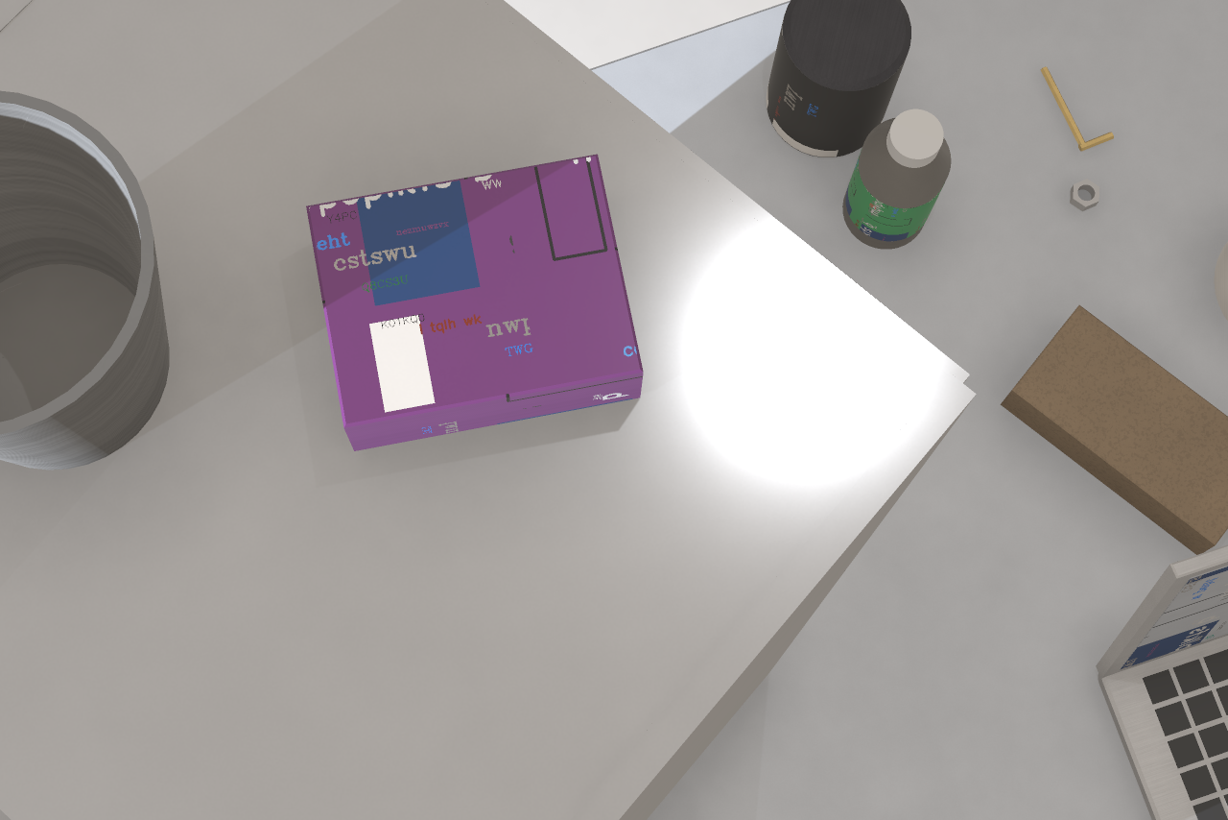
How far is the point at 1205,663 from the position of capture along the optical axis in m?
1.17

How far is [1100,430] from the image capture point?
1.18m

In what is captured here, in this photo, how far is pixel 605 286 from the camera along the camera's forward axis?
1.803 ft

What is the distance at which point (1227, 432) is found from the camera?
117.9cm

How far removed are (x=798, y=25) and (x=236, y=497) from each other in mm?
676

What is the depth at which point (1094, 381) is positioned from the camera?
1.19 meters

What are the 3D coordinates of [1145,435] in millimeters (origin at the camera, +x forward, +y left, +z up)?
(1177, -309, -15)

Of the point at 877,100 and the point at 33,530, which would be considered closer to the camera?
the point at 33,530

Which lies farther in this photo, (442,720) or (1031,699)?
(1031,699)

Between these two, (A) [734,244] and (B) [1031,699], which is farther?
(B) [1031,699]

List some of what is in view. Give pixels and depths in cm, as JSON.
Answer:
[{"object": "hex key", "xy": [1070, 118], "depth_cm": 126.0}, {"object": "bottle", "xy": [897, 180], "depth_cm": 114.9}]

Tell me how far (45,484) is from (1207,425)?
2.613ft

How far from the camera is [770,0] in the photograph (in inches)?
85.94

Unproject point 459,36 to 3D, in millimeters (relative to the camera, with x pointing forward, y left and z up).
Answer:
(598, 46, 110)

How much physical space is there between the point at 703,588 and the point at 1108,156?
2.568ft

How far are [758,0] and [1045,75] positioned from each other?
95.1 cm

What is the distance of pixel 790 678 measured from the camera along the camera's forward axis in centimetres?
117.3

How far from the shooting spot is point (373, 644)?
0.55 m
